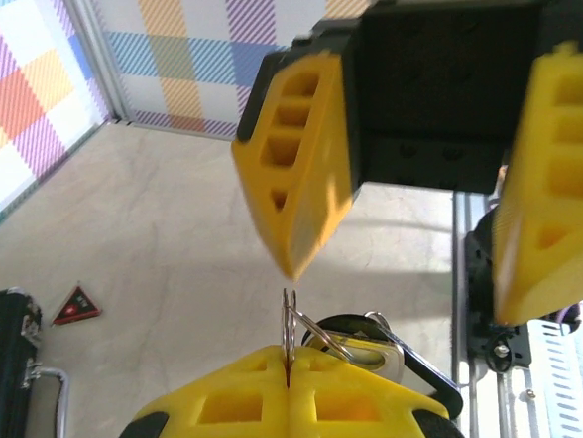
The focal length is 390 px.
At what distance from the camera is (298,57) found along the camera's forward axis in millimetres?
117

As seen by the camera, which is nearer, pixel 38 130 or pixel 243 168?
pixel 243 168

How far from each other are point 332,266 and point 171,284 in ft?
0.753

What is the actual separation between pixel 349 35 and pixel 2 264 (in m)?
0.648

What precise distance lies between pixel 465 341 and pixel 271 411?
48.1cm

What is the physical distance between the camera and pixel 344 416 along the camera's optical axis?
73 mm

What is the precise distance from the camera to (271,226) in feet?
0.307

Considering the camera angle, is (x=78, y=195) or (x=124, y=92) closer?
(x=78, y=195)

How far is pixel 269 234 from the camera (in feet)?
0.311

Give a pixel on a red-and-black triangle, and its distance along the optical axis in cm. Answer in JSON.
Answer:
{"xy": [76, 305], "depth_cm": 51.1}

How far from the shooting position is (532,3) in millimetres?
108

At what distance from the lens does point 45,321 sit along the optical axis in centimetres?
50.2

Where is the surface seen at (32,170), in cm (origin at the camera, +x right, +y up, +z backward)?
(-48.0, 9.0, -70.7)

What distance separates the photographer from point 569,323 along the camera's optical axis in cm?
49.1

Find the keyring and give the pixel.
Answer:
(290, 322)

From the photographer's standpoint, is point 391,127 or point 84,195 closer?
point 391,127

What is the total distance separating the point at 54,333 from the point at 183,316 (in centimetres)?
16.7

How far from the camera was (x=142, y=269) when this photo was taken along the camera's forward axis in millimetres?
560

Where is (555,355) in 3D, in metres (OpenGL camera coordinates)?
(0.314, -0.162, -0.463)
